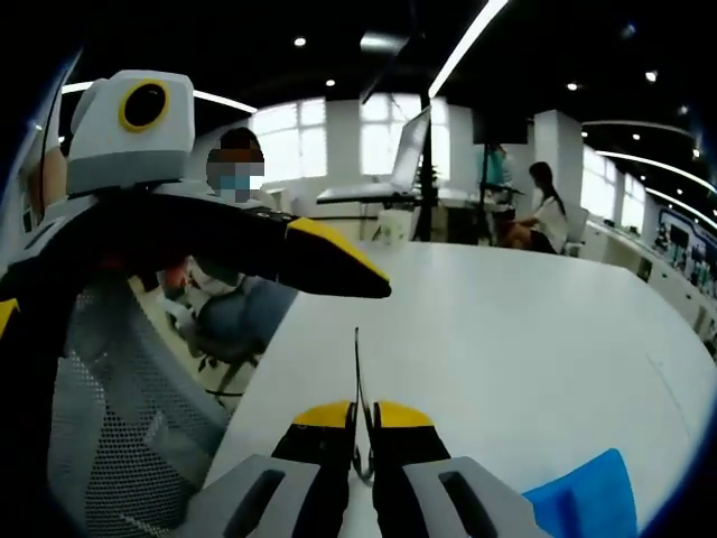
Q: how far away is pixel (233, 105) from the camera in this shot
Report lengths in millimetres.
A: 2851 millimetres
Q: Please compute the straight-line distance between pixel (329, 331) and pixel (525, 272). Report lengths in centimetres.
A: 42.0 centimetres
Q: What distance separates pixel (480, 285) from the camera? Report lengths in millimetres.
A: 364 millimetres
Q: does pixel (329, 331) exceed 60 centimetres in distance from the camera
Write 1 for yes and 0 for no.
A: 0
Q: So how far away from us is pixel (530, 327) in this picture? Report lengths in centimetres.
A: 25.3 centimetres
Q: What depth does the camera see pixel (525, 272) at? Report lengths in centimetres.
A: 41.4 centimetres
